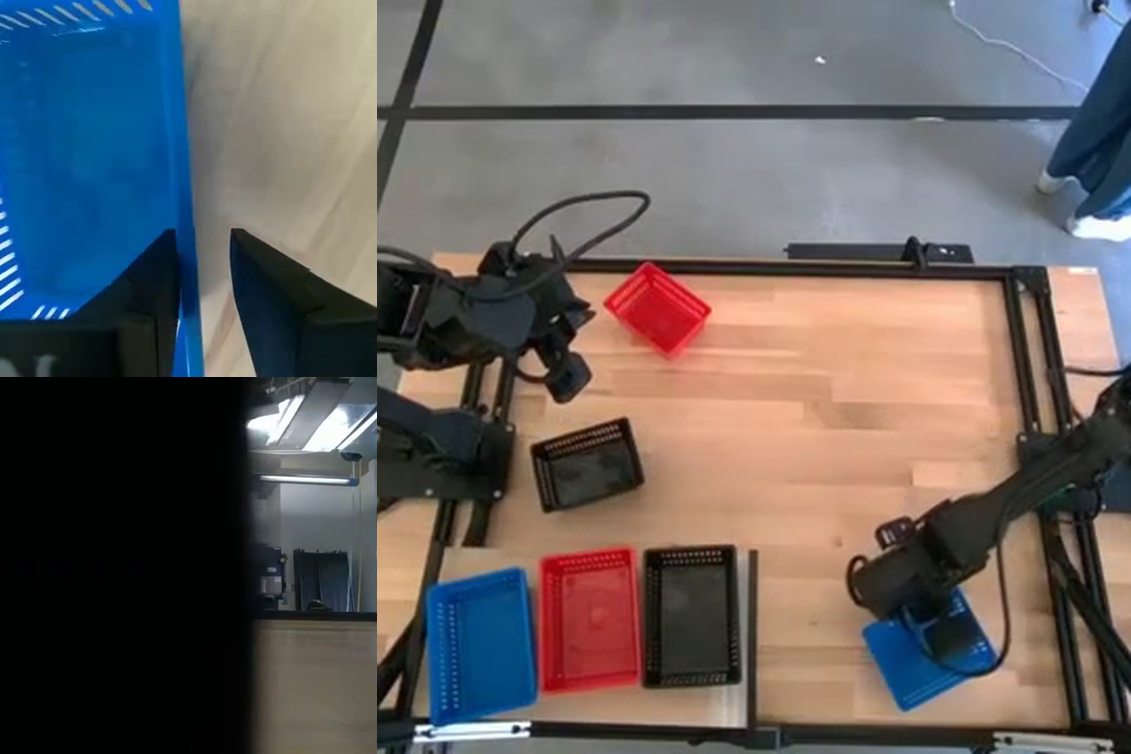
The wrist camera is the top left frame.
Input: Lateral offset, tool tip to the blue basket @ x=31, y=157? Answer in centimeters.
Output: Left 7.4 centimeters
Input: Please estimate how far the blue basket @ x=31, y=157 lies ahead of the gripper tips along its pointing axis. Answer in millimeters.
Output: 46 millimeters
